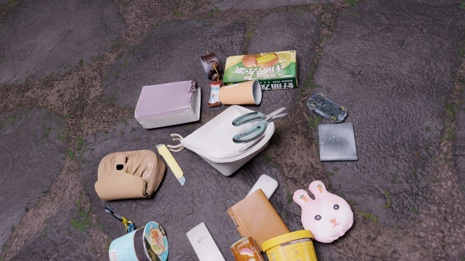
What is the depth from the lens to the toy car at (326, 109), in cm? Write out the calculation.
Edge pixels: (309, 97), (344, 118)
Actual span across the view ≈ 12.2 cm
Apparent span = √((344 - 309)² + (118 - 97)²) = 41 px
Focal length ≈ 330 px
Depth = focal length · actual span / apparent span = 330 · 12.2 / 41 = 98.2 cm
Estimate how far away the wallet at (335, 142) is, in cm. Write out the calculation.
Edge pixels: (319, 142), (355, 142)
Actual span across the view ≈ 10.1 cm
Apparent span = 355 - 319 = 36 px
Depth = focal length · actual span / apparent span = 330 · 10.1 / 36 = 92.6 cm
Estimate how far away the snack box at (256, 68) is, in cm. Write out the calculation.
Edge pixels: (223, 75), (297, 69)
Actual span across the view ≈ 24.5 cm
Apparent span = √((297 - 223)² + (75 - 69)²) = 74 px
Depth = focal length · actual span / apparent span = 330 · 24.5 / 74 = 109.3 cm
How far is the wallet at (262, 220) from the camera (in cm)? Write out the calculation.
Edge pixels: (231, 206), (262, 250)
Actual span across the view ≈ 13.5 cm
Apparent span = √((262 - 231)² + (250 - 206)²) = 54 px
Depth = focal length · actual span / apparent span = 330 · 13.5 / 54 = 82.5 cm
